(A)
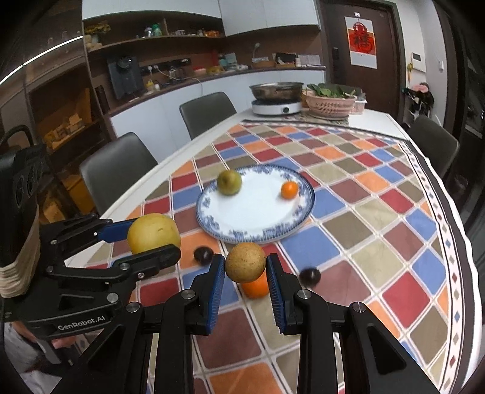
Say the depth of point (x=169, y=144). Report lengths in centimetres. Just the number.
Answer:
114.4
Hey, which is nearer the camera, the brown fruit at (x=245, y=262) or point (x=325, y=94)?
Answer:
brown fruit at (x=245, y=262)
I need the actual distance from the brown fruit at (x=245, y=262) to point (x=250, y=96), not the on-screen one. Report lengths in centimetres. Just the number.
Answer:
223.1
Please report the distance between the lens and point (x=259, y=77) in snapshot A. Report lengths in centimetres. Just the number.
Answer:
165.5
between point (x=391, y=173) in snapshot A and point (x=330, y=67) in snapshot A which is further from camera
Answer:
point (x=330, y=67) in snapshot A
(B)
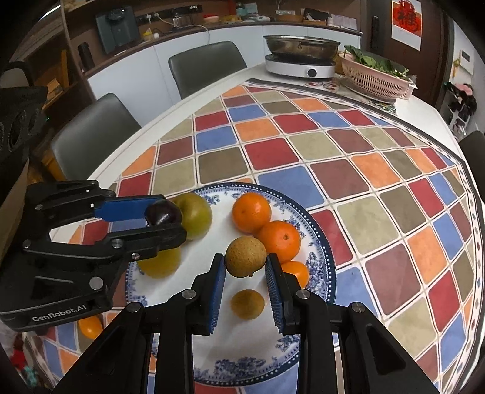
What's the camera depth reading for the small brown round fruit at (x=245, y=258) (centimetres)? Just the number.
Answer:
10.7
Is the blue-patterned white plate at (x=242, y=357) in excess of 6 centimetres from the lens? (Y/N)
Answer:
Y.
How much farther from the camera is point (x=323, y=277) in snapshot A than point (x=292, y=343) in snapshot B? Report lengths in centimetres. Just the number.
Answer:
9.2
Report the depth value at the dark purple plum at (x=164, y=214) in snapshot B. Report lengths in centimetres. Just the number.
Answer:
11.8
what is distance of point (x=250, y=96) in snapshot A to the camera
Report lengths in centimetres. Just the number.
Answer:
189.2
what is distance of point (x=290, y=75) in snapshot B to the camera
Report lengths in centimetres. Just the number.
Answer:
45.3
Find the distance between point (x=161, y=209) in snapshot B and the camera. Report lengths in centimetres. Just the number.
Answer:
11.9
